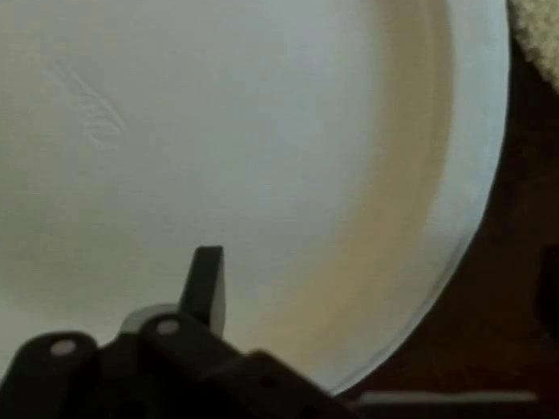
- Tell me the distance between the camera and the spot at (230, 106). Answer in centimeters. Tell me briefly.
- It's about 19 cm away.
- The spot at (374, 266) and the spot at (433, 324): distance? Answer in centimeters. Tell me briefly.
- Close to 4 cm.
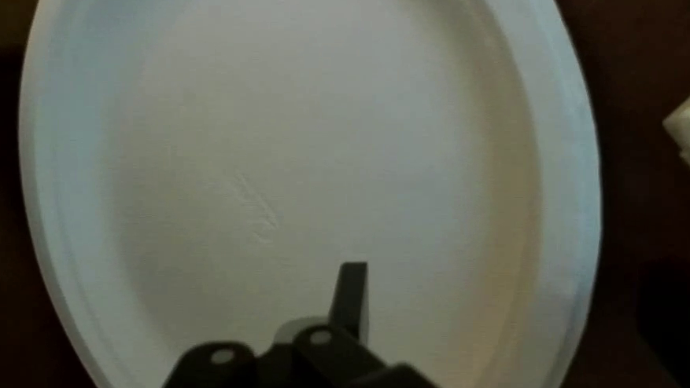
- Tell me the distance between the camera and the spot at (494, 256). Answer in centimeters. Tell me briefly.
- It's about 17 cm away.
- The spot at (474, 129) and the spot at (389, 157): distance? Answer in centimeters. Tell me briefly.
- Close to 3 cm.
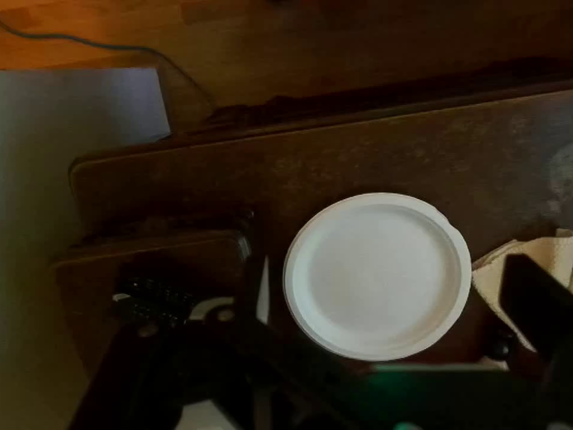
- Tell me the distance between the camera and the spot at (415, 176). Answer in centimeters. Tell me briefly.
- It's about 57 cm away.
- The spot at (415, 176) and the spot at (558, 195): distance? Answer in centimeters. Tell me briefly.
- Close to 19 cm.
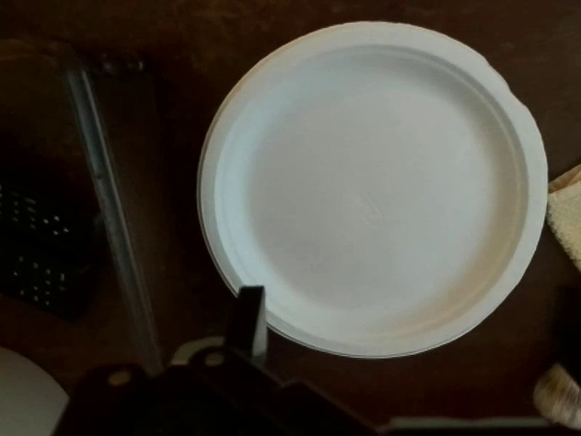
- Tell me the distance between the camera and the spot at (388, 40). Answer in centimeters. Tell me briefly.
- It's about 36 cm away.
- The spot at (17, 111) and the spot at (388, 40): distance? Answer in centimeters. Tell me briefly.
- Close to 23 cm.
